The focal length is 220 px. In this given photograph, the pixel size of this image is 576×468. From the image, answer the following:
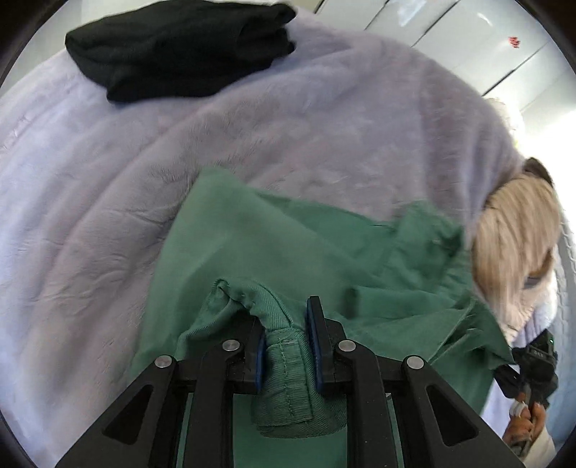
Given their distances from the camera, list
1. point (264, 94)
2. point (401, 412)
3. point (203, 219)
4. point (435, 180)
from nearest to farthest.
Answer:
point (401, 412) → point (203, 219) → point (264, 94) → point (435, 180)

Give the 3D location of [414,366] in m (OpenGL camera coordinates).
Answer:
(0.043, -0.042, -0.059)

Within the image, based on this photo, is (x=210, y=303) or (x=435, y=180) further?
(x=435, y=180)

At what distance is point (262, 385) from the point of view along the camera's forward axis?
2.84 inches

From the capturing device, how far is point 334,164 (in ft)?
0.756

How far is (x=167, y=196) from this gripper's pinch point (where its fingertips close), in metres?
0.106

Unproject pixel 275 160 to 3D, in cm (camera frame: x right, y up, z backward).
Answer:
(-1.1, 7.9, -19.5)

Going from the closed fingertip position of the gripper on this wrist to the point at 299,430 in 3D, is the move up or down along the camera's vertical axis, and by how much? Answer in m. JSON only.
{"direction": "down", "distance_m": 0.032}

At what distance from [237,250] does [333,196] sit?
0.124m

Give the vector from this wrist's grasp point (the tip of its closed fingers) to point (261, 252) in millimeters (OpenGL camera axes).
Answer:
(-15, 31, -2)

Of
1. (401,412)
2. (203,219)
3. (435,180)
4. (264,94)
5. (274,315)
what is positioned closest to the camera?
(401,412)

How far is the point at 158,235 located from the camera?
12.9 cm

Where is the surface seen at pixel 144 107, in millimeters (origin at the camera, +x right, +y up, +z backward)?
(-149, 143, -160)

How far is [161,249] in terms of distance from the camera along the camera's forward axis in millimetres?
131

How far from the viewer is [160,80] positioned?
0.542 ft

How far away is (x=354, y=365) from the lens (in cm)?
6.3

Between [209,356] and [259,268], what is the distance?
0.067m

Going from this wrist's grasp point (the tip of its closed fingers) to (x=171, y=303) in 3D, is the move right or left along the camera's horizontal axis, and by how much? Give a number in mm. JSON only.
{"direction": "left", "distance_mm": 63}

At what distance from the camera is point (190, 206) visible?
0.432ft

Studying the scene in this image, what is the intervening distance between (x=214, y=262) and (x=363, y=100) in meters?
0.321

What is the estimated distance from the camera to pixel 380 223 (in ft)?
0.711

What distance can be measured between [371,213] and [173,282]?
0.662 ft

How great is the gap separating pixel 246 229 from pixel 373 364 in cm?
10.1

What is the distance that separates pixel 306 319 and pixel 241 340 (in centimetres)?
3.2

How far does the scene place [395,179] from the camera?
0.898ft

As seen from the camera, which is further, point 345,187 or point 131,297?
point 345,187

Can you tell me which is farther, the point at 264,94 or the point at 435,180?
the point at 435,180
